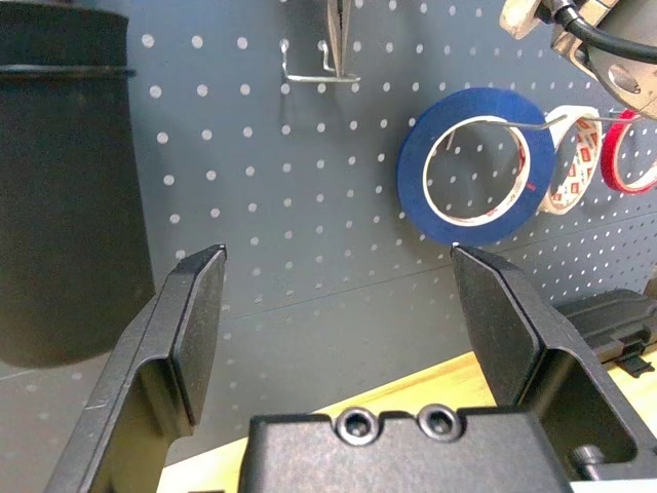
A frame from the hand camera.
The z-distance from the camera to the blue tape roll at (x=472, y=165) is 0.325 meters.
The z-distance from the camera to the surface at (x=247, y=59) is 0.213 meters.
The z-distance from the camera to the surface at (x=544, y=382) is 0.085 meters.
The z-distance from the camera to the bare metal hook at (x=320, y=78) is 0.232 meters.
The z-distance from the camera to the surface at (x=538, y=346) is 0.082 meters.
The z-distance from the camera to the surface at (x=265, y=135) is 0.236 meters.
